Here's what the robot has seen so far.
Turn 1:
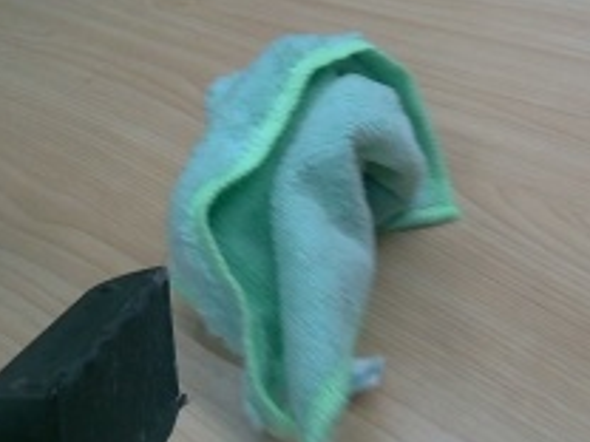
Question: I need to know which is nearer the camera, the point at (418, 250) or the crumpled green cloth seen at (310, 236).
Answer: crumpled green cloth seen at (310, 236)

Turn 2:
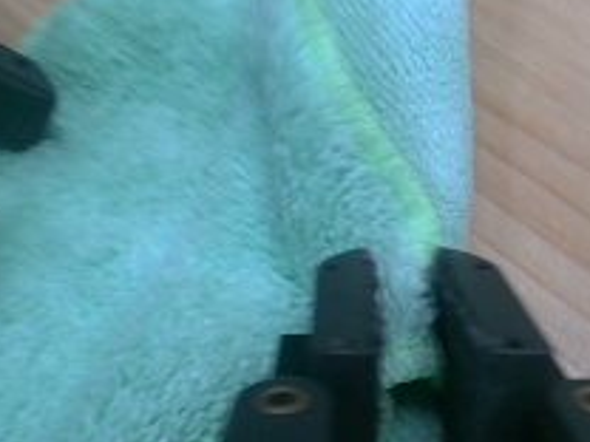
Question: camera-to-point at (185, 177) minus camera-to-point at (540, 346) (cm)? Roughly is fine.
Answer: 8

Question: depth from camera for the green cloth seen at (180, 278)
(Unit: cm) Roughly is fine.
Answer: 12

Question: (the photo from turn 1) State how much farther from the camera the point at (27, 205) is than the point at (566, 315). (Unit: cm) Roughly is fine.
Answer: 10

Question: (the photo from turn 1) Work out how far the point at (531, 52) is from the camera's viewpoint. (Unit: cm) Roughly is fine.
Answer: 31

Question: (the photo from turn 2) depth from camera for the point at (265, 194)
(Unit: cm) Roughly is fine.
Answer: 13

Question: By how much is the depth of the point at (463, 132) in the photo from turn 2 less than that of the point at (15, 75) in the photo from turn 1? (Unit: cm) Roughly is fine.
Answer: 26

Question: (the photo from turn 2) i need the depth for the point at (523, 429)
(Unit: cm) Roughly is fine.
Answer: 7

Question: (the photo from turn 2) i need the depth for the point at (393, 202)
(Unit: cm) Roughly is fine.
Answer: 11

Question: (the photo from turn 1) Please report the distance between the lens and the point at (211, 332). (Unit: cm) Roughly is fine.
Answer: 22

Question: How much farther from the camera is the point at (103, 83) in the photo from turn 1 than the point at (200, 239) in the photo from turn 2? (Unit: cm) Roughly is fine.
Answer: 24

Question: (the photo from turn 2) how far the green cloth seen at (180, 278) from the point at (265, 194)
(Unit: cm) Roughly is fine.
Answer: 3

